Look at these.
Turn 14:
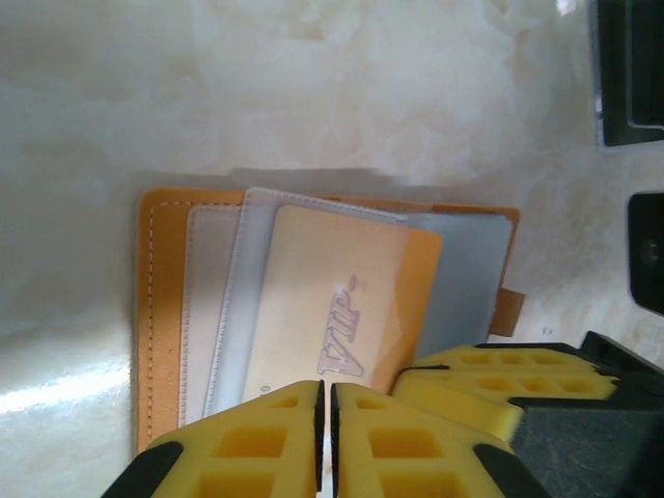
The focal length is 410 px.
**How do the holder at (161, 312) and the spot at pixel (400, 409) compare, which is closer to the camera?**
The spot at pixel (400, 409).

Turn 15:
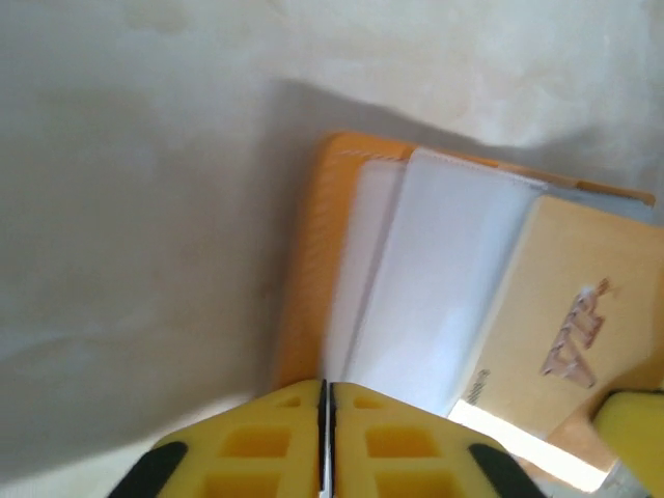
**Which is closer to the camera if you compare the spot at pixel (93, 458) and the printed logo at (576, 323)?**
The spot at pixel (93, 458).

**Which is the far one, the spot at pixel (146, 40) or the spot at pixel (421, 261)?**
The spot at pixel (421, 261).

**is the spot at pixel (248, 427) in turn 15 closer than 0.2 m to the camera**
Yes.

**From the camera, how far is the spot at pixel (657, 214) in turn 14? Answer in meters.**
0.136 m.

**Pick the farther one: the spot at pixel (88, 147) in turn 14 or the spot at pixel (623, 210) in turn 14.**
The spot at pixel (623, 210) in turn 14.

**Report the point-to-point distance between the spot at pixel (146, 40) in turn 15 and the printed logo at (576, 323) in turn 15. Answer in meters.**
0.126 m.

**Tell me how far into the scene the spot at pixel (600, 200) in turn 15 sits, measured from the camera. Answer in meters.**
0.129 m.

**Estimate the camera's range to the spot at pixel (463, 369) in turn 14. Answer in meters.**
0.134 m.

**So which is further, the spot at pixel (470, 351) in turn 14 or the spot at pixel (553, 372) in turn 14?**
The spot at pixel (470, 351) in turn 14.

